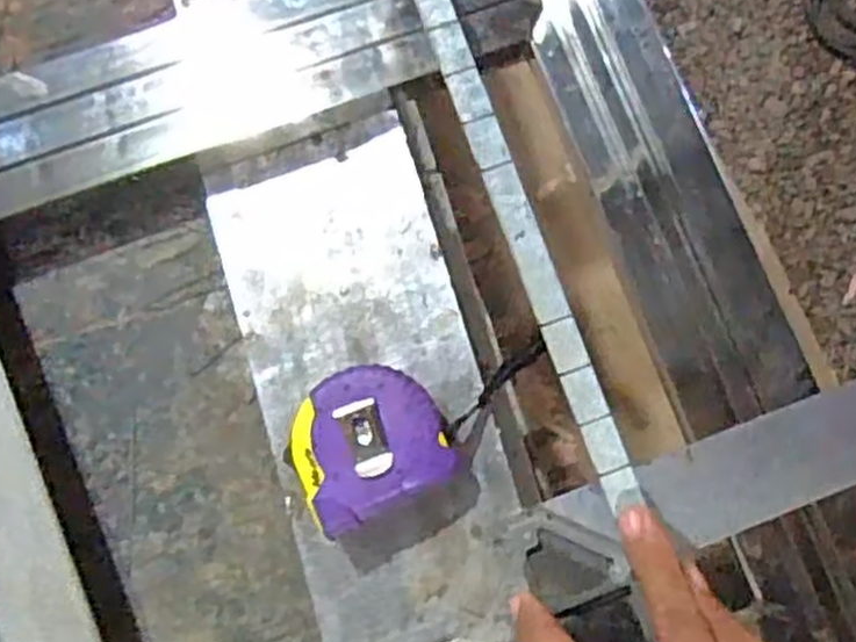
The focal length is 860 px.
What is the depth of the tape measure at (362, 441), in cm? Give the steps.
Edges: (296, 476), (436, 405)
Actual size ≈ 7.7 cm
Apparent size = √((436 − 296)² + (476 − 405)²) = 157 px
Depth = focal length × actual size ÷ apparent size = 860 × 7.7 ÷ 157 = 42.2 cm
